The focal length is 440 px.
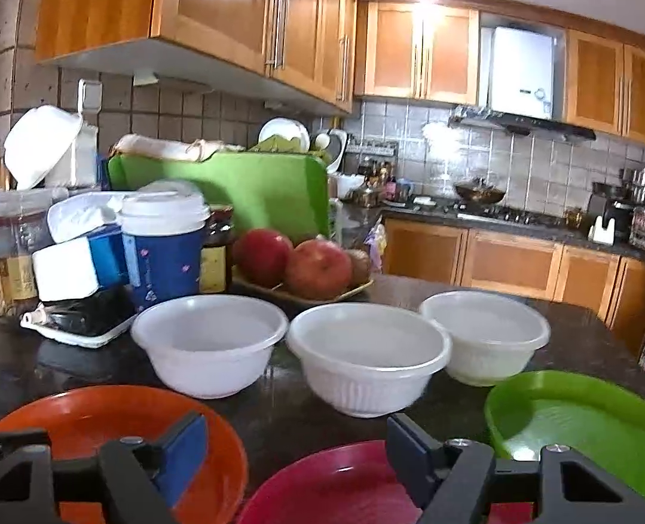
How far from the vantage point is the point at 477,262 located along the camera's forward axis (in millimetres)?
2525

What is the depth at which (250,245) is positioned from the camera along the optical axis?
57.9cm

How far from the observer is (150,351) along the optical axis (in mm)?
318

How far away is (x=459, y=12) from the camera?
243.0 centimetres

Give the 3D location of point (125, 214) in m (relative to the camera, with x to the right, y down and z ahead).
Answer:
(-0.182, -0.047, 0.386)

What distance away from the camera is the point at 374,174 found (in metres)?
2.86

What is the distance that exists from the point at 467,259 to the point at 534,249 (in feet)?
1.36

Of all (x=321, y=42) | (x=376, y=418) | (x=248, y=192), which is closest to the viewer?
(x=376, y=418)

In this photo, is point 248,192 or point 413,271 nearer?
point 248,192

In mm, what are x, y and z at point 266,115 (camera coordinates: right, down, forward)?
(-284, -769, 2236)

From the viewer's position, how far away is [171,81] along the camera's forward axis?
126.6cm

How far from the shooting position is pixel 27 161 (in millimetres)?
466

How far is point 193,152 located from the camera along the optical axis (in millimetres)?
703

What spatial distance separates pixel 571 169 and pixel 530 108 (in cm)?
62.5

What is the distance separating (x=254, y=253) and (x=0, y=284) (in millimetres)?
339

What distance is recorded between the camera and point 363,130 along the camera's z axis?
121.96 inches

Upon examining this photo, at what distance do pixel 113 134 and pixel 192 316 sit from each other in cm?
97.5

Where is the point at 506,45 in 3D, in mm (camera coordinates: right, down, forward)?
(1159, -1395, 2427)

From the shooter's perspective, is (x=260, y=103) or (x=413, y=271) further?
(x=413, y=271)

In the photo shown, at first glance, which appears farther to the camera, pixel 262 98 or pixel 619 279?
pixel 619 279

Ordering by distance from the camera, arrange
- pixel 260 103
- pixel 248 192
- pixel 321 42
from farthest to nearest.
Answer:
pixel 260 103
pixel 321 42
pixel 248 192

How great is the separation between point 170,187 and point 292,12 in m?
1.13

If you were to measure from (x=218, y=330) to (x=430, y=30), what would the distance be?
8.909ft
